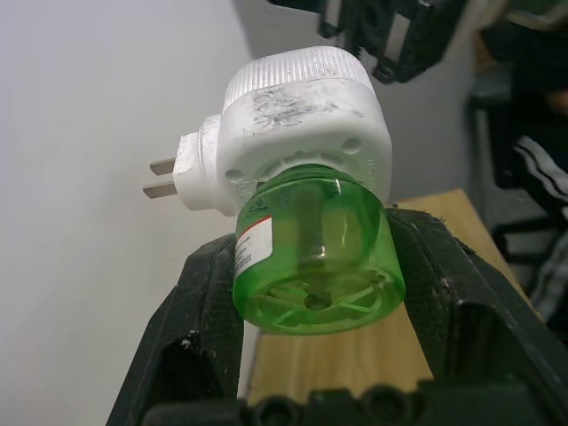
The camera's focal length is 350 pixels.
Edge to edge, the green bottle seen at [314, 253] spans 3.6 cm.
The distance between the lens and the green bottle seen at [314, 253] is 6.9 cm.
